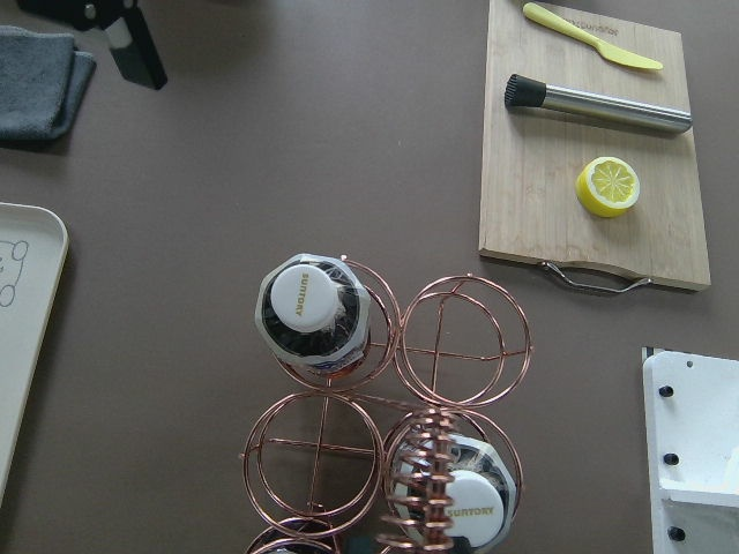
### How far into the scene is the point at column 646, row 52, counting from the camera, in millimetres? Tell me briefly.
636 millimetres, roughly.

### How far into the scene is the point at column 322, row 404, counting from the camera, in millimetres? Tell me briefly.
460 millimetres, roughly.

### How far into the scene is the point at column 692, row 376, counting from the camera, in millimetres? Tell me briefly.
505 millimetres, roughly.

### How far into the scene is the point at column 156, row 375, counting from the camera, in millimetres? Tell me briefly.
448 millimetres, roughly.

